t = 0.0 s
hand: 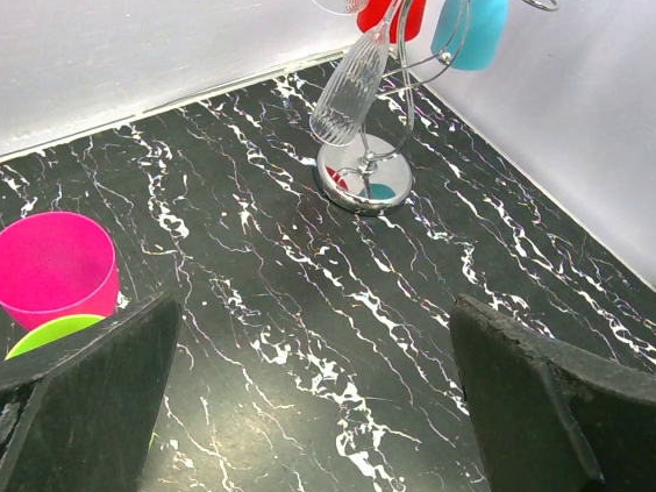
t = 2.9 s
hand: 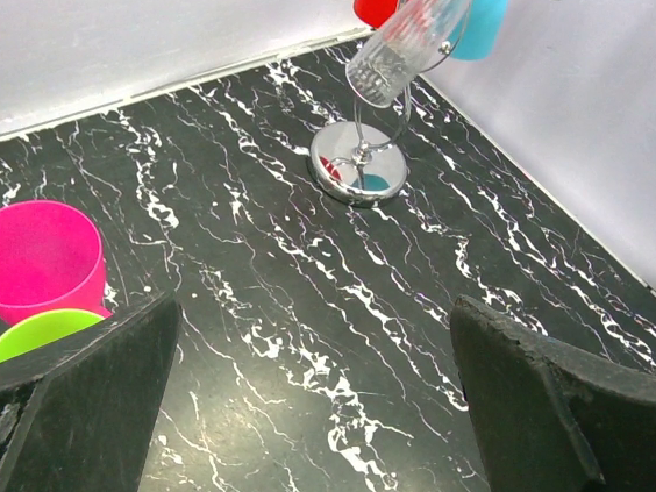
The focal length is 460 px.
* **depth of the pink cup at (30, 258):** 344 mm
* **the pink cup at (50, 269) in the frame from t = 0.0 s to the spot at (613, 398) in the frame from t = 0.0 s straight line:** 400 mm
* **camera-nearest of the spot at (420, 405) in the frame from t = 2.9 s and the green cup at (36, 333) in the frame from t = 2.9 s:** the green cup at (36, 333) in the frame from t = 2.9 s
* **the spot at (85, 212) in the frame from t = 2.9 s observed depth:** 501 mm
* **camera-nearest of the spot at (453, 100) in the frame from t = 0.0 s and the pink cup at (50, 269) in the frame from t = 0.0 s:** the pink cup at (50, 269) in the frame from t = 0.0 s
